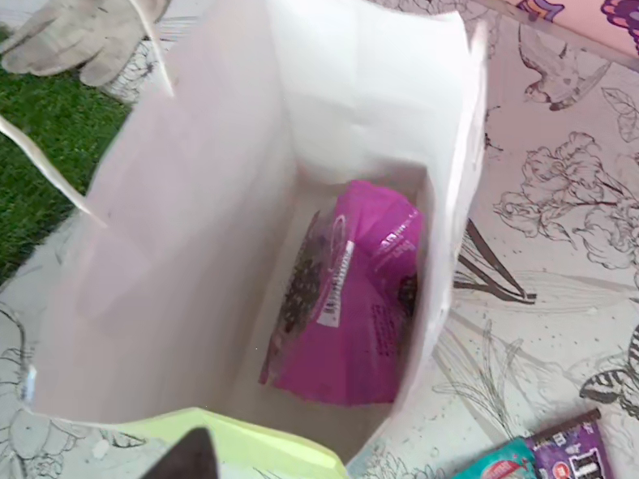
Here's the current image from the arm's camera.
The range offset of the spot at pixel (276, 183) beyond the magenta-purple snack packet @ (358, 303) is 89 mm.
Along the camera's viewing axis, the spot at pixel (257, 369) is 464 mm out.
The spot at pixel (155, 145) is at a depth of 270 mm.
